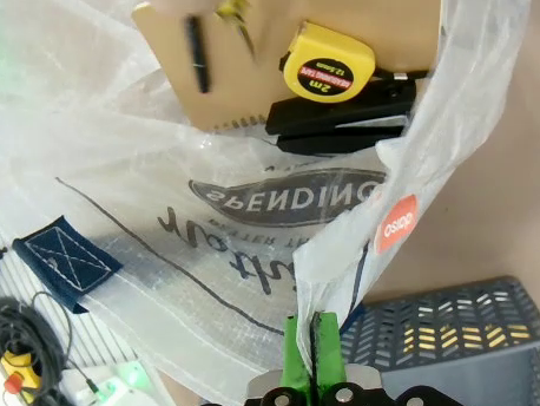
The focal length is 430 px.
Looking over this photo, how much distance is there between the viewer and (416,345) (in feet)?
0.985

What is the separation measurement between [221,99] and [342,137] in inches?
4.04

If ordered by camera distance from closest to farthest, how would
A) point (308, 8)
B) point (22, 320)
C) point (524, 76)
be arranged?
1. point (308, 8)
2. point (524, 76)
3. point (22, 320)

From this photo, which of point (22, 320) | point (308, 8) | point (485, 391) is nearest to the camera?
point (308, 8)

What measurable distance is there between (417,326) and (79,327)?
63.8 centimetres

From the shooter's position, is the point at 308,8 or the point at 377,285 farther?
the point at 377,285

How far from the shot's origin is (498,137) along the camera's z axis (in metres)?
0.341

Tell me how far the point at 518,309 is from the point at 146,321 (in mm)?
281

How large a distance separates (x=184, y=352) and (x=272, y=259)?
0.256ft

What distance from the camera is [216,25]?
0.287 metres

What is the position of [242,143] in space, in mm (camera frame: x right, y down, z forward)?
(-23, -51, 363)

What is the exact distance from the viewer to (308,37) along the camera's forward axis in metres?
0.272

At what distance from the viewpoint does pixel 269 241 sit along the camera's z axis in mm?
254

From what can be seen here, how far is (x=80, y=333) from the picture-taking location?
73.3 centimetres

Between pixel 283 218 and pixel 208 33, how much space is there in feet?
0.471

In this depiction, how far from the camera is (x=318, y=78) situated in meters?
0.297

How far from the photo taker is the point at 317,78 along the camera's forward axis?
0.974ft

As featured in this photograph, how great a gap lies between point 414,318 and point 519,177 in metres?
0.159

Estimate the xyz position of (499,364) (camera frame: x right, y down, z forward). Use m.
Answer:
(0.244, 0.167, 0.389)

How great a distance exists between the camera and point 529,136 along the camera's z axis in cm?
33.2

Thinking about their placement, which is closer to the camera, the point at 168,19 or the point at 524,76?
the point at 168,19

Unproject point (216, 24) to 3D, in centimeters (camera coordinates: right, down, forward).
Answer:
(-3.8, -12.7, 28.6)
